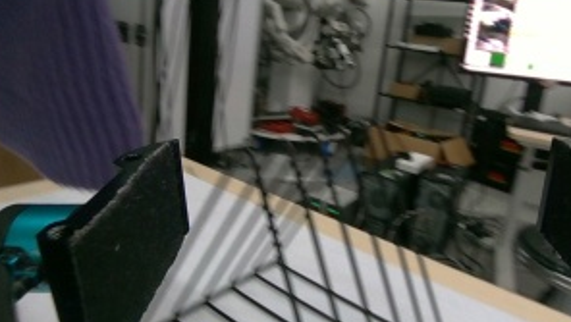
[request] The lit monitor near 566,20 and the surface at 257,78: which is further from the camera? Reply in plain English.
[reply] Farther: the surface at 257,78
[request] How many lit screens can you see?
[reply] You can see one lit screen.
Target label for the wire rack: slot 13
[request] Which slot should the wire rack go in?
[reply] The wire rack should go in slot 13.
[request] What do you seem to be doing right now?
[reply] Reaching toward a black wire rack.
[request] How far would I have to move to get from the surface at 257,78 to the lit monitor near 566,20 in a straight line? Measure in feet. Reply in plain English.
[reply] Close to 7.2ft.
[request] Tell me if the surface at 535,315 is beyond 0.8ft from the camera.
[reply] yes
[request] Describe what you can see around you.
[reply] A black wire rack stands on a white table with a light wooden edge, between the dark jaws of a gripper, and something purple hangs in at the upper left. Behind the table is a cluttered workshop with shelving, cardboard boxes, dark cases and a lit screen at the upper right.
